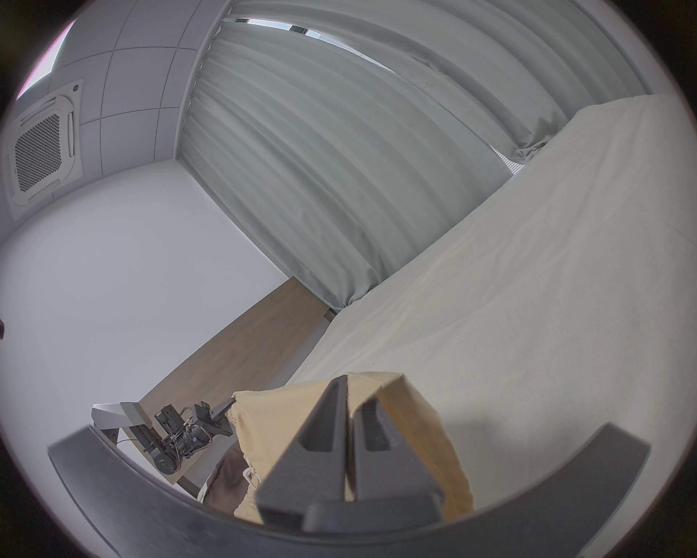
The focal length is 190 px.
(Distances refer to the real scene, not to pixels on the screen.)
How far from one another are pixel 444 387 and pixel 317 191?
3.767ft

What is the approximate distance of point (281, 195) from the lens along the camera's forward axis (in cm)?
118.0

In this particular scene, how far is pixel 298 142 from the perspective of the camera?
0.937m

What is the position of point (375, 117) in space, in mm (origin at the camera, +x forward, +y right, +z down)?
(731, 133, -784)

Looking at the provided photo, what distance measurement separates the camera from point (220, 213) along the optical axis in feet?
4.844

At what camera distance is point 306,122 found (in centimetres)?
86.0

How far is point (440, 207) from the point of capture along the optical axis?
0.846m

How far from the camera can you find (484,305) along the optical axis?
0.931 feet

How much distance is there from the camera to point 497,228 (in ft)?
1.439

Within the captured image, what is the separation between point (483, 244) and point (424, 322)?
282mm

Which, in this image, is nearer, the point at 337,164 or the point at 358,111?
the point at 358,111

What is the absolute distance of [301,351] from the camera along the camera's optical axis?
1173mm

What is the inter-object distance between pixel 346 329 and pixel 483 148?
3.518 feet

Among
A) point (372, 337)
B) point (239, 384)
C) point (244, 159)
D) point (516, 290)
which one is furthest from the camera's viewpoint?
point (244, 159)

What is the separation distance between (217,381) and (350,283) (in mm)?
1006

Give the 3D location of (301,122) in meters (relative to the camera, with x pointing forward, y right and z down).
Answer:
(0.871, -0.269, -0.898)

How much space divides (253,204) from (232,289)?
661 millimetres

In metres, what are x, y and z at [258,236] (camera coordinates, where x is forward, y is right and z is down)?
(1.410, -0.723, -0.345)

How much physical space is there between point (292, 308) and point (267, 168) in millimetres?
997

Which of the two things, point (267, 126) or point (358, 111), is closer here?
point (358, 111)

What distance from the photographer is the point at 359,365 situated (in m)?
0.495

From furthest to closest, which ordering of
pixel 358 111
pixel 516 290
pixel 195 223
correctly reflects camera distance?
pixel 195 223 > pixel 358 111 > pixel 516 290

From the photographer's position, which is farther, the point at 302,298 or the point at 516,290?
the point at 302,298
